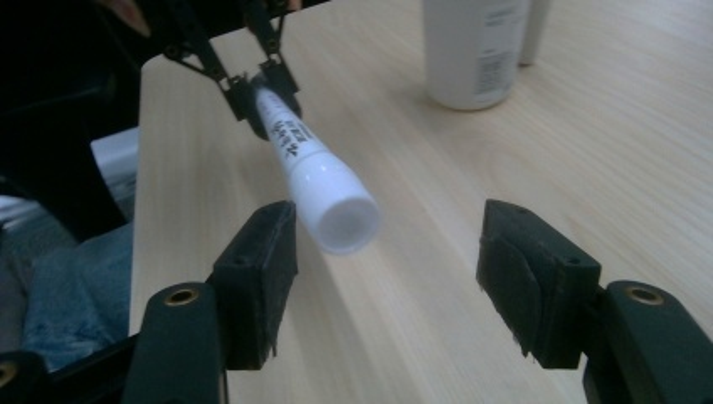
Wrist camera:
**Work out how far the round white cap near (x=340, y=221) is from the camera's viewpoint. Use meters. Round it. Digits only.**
0.13

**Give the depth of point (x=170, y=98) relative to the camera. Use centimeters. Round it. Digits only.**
37

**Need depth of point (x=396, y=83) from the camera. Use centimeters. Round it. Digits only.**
33

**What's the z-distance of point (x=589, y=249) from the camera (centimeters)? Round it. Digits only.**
20

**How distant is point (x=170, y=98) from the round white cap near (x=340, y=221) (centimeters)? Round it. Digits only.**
33

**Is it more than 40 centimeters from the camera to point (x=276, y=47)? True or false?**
False.

